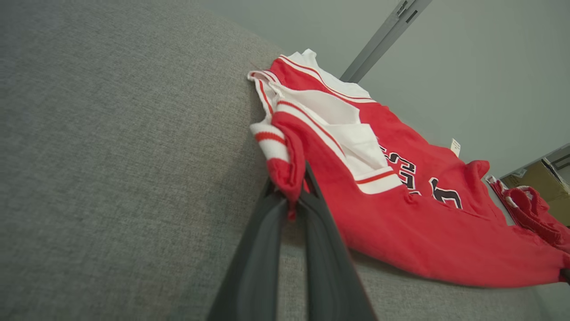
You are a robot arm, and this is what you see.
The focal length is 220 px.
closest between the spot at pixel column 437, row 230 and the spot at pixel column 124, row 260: The spot at pixel column 124, row 260
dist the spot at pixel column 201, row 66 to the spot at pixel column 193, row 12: 8.7cm
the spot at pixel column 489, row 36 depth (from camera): 46.3cm
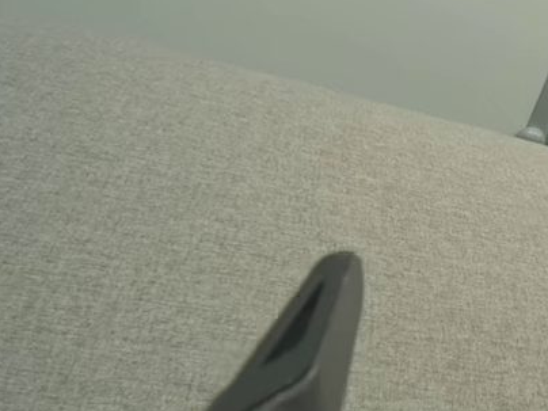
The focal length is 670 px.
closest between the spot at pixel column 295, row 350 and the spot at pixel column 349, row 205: The spot at pixel column 295, row 350
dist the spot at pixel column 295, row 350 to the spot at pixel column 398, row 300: 16.1cm
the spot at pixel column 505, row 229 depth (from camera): 29.1cm
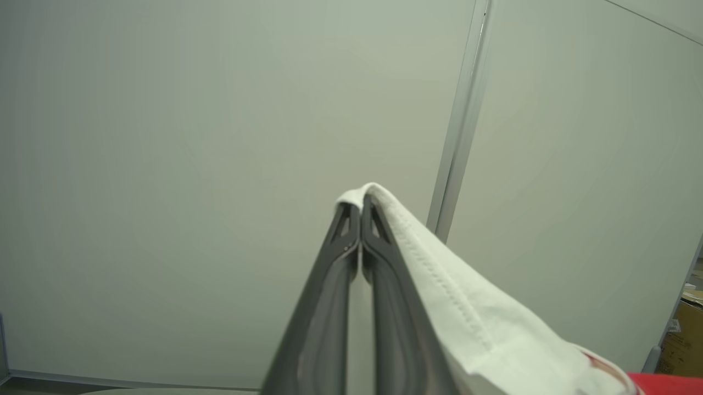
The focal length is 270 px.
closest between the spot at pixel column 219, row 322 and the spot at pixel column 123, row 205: The spot at pixel column 123, row 205
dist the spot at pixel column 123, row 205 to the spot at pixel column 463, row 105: 55.2cm
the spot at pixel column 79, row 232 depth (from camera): 40.3cm
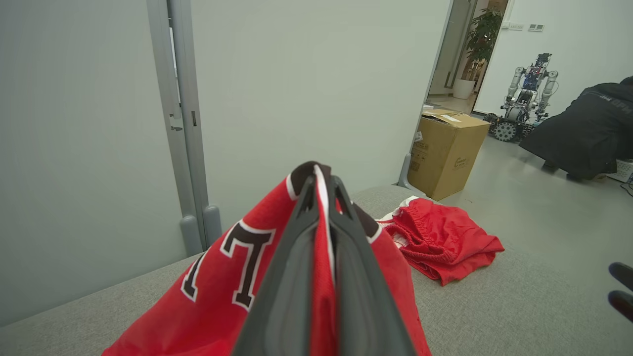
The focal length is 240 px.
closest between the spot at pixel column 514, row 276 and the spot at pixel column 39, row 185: The spot at pixel column 514, row 276
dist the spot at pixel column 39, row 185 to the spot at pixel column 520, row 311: 66.2cm
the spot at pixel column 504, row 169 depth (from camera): 151.9cm
